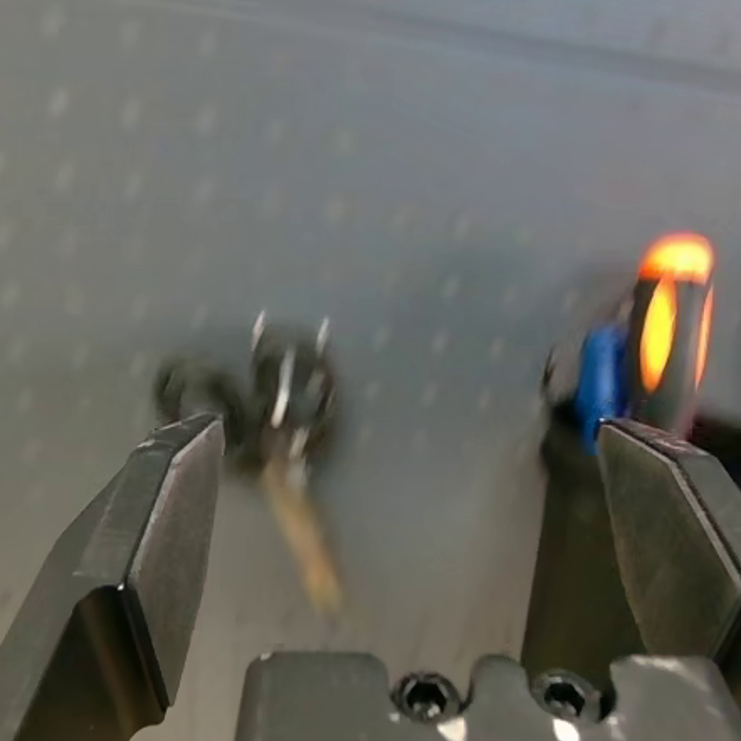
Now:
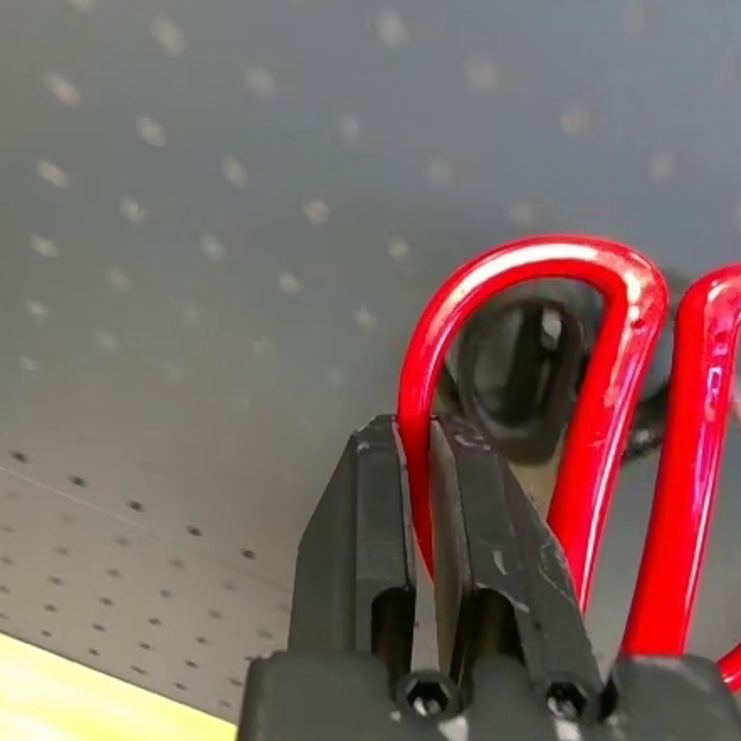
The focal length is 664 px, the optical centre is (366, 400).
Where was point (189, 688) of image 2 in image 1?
out of view
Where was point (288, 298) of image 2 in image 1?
[83, 416]
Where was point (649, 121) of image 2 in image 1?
[239, 243]
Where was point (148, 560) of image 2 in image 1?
hidden
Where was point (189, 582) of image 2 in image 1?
hidden
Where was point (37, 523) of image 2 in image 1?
out of view
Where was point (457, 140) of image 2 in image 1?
[136, 289]
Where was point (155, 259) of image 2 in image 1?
out of view
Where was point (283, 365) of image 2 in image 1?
[101, 462]
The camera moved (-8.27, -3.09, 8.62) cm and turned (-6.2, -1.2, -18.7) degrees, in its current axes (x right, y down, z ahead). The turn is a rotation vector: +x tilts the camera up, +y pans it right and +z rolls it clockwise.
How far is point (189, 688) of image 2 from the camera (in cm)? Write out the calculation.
In image 1: out of view, so can't triangulate
Depth ~ 33.2 cm
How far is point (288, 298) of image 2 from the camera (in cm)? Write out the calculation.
In image 1: (83, 416)
Lens distortion: small
Without the rotation = (83, 416) rotated by (6.2, 1.2, 18.7) degrees = (118, 256)
Shift in x = 118 - 288 = -170 px
Pixels from centre = 118 - 366 = -248 px
Depth = (focal length * move right - pixels from centre * move ahead) / shift = (664 * (-8.27) - (-248) * 8.62) / (-170) = (-5491.28 - (-2137.76)) / (-170) = -3353.52 / (-170) = 19.7 cm
